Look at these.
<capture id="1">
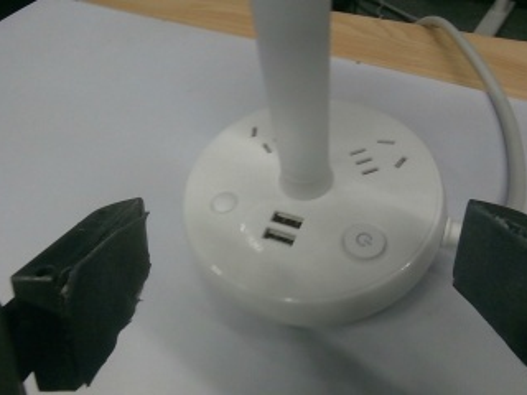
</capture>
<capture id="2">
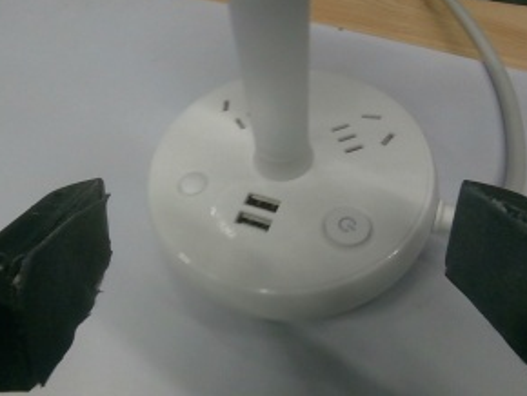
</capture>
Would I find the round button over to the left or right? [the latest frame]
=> Right
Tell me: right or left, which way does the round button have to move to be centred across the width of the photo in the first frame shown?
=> Left
